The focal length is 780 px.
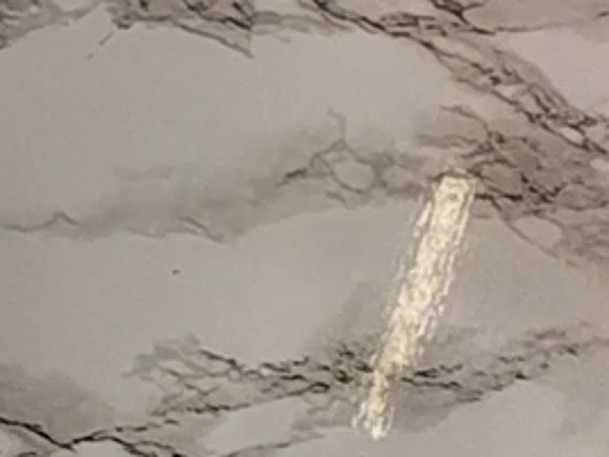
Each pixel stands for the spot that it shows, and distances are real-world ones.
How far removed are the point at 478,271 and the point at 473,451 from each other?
0.047 meters

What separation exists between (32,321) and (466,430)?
0.426 ft

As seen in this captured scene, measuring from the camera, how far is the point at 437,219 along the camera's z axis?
21.5 cm

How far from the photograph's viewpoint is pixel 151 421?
21.4 cm

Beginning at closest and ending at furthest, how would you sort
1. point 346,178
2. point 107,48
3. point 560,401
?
point 560,401
point 346,178
point 107,48

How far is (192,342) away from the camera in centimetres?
21.7

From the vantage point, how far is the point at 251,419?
210 millimetres

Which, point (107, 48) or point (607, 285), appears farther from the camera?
point (107, 48)

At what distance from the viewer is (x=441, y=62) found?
0.224 m

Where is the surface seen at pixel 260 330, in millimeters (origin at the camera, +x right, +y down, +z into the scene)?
(-12, 28, 215)

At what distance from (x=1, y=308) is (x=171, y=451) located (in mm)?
70

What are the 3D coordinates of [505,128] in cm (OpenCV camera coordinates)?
(5.8, -2.7, 21.8)

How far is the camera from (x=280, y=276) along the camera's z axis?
0.218 metres

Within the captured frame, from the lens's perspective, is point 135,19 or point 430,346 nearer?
point 430,346

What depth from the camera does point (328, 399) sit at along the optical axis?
209 mm

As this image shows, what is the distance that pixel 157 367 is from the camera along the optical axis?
217mm

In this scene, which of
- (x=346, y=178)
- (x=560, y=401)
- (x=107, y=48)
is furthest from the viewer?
(x=107, y=48)

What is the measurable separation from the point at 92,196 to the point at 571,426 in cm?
15.3

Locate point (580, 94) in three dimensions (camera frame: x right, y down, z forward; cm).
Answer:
(8.1, -3.7, 21.7)

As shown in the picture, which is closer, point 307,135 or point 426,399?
point 426,399

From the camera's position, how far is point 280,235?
0.220 meters

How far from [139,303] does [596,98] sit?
0.144 meters

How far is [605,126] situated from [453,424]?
0.092 metres
